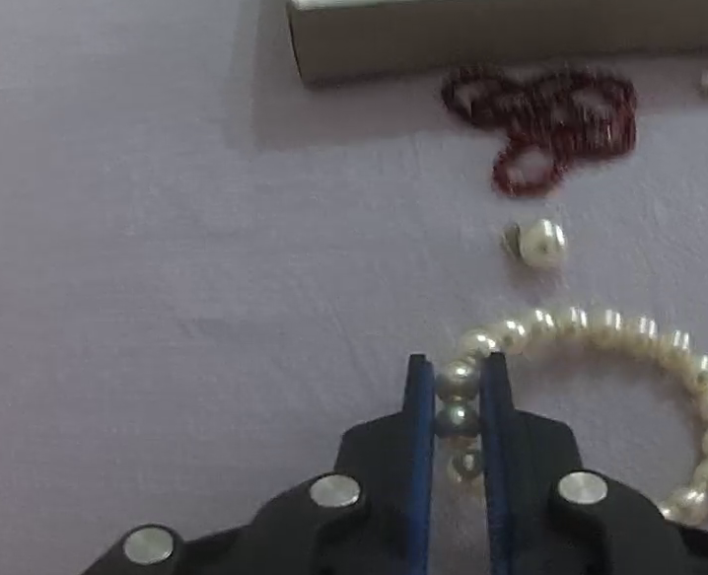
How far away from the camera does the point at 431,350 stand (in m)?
0.152

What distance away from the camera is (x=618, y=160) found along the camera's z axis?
0.182 meters

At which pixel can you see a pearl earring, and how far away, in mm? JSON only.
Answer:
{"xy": [539, 241], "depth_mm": 158}

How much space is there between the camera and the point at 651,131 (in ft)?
0.618

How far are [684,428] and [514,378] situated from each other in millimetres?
45

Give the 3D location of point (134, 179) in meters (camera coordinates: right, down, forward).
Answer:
(-0.078, -0.036, 0.201)

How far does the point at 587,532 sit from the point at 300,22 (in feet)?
0.592

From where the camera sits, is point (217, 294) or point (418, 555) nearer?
point (418, 555)

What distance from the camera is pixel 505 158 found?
185 millimetres

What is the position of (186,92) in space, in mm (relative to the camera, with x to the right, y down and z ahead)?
(-68, -75, 226)

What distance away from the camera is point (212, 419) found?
0.148 m

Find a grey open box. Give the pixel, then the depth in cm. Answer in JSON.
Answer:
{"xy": [589, 27], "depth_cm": 19.8}

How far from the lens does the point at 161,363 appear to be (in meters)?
0.159

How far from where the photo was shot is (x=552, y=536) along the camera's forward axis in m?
0.070

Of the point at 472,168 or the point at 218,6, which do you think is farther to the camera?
the point at 218,6

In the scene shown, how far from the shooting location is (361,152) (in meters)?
0.195

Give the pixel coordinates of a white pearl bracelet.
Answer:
(663, 354)

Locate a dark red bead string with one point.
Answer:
(549, 120)

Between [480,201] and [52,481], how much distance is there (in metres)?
0.147

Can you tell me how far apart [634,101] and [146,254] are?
0.177 m

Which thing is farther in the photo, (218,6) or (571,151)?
(218,6)
